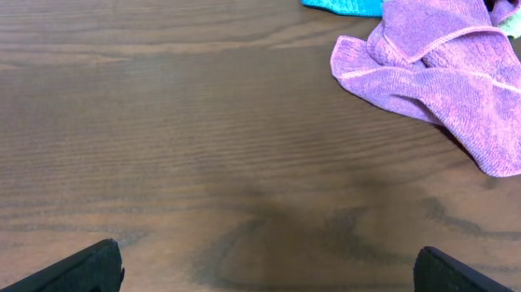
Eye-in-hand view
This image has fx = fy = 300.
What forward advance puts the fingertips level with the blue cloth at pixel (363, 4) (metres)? The blue cloth at pixel (363, 4) lies ahead of the gripper tips, along the gripper axis, by 0.318 m.
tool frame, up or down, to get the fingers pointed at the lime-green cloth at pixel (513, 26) In gripper coordinates, the vertical direction toward the lime-green cloth at pixel (513, 26) is up.
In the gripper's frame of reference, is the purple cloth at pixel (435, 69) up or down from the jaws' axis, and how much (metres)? The up/down offset of the purple cloth at pixel (435, 69) from the tool axis, in the end effector's frame, is 0.035 m up.
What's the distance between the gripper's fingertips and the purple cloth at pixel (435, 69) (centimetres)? The gap from the gripper tips to the purple cloth at pixel (435, 69) is around 22.7 cm.
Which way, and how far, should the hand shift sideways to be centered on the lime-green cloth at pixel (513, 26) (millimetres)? In the left-right direction, the lime-green cloth at pixel (513, 26) is displaced from the claw by 259 mm to the right.
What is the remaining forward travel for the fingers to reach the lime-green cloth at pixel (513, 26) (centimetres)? Ignoring sideways offset, the lime-green cloth at pixel (513, 26) is ahead of the fingertips along the tool axis by 27.6 cm.
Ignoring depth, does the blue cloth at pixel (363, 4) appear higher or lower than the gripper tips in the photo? In the photo, the blue cloth at pixel (363, 4) appears higher than the gripper tips.
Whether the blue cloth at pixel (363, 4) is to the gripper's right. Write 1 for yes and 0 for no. 1
